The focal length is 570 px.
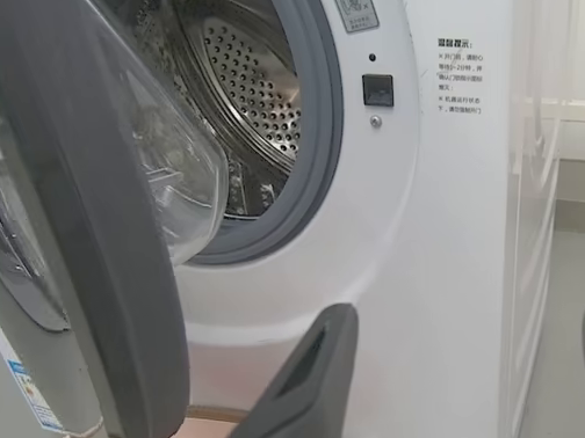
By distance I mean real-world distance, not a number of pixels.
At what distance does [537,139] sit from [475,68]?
19.2 cm

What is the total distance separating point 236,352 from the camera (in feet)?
1.880

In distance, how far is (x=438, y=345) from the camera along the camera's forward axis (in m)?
0.458

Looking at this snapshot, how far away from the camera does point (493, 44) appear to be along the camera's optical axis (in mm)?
344

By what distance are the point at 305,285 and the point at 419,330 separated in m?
0.113

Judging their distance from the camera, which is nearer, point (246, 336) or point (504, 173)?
point (504, 173)

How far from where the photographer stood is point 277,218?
499 mm

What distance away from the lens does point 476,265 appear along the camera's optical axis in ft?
1.346

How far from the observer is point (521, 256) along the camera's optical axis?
48.0 cm

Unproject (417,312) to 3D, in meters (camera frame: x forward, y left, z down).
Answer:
(0.453, -0.098, 0.075)

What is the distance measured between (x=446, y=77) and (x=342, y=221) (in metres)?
0.154

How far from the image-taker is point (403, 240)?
433mm

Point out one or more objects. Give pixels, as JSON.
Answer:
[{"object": "door", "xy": [58, 160]}, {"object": "steel drum", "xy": [231, 67]}]

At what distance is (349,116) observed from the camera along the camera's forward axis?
0.433 meters

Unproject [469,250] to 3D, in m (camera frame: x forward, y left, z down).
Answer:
(0.408, -0.127, 0.022)

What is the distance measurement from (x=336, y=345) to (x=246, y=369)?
0.503m
